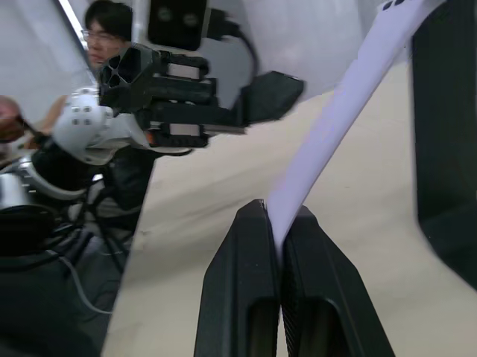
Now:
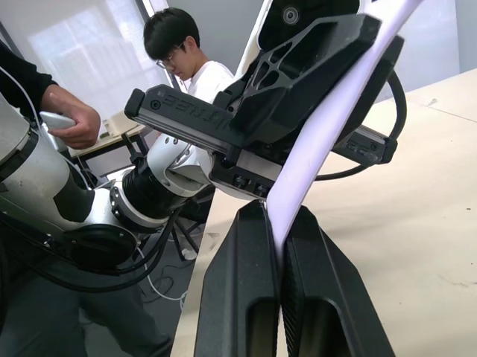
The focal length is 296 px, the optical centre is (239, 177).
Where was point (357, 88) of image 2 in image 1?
moved
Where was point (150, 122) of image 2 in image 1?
moved
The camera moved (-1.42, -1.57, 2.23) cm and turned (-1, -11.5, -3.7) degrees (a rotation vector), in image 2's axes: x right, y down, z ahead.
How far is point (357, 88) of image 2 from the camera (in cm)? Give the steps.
Match in image 1: it moved, so can't triangulate
Depth by eye ≈ 6.4 cm
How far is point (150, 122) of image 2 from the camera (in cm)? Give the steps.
Match in image 1: it moved, so can't triangulate
Depth by eye ≈ 12.1 cm
